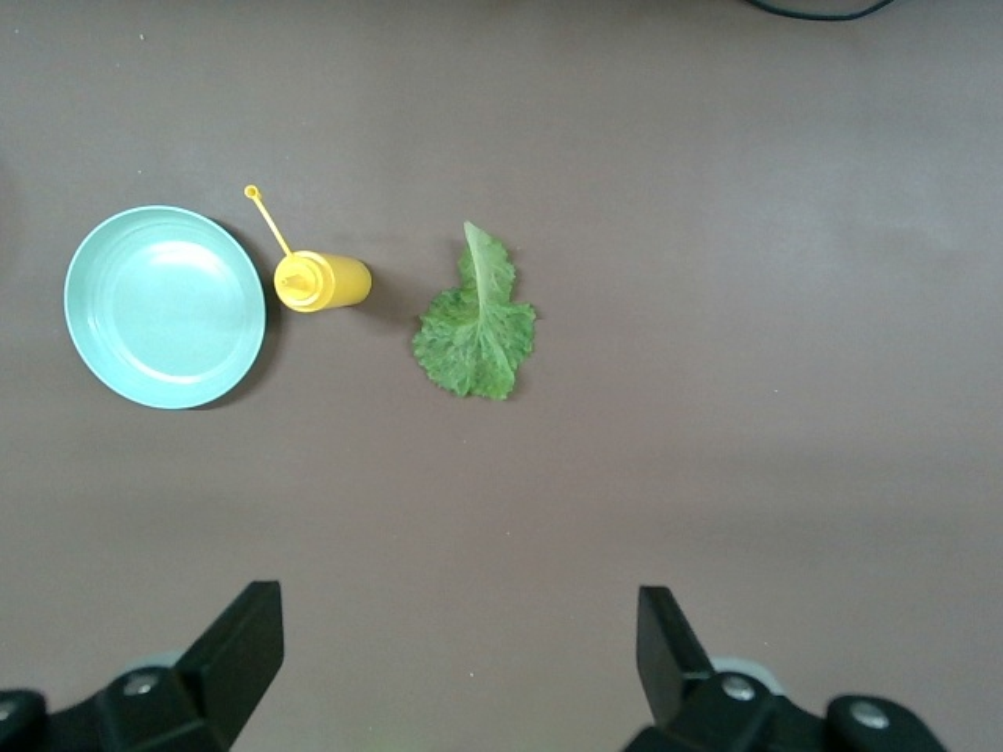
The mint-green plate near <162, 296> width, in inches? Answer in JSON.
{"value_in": 7.8}
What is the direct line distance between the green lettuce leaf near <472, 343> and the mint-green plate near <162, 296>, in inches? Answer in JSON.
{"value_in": 12.5}
